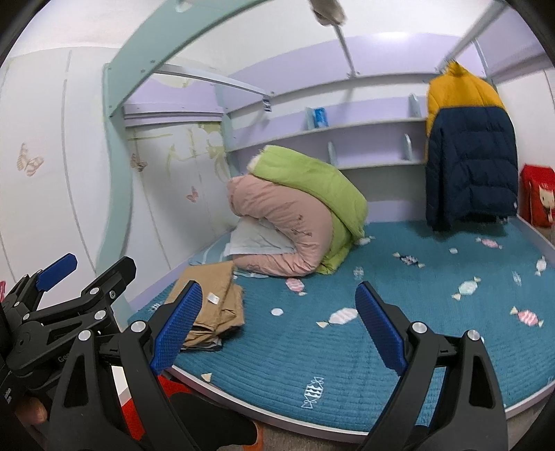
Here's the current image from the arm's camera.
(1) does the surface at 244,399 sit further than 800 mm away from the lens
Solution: no
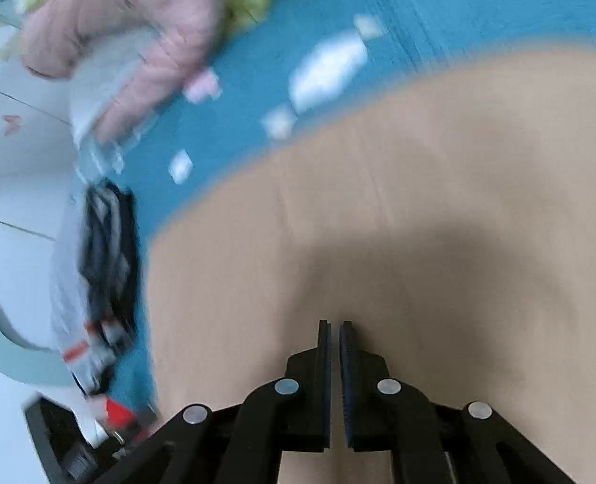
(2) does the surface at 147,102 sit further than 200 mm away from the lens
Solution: yes
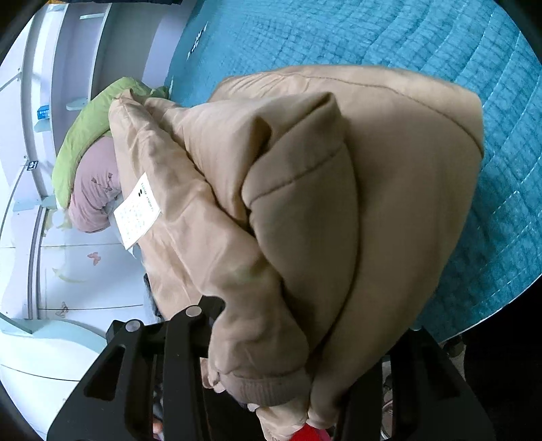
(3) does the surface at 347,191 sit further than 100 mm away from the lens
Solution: no
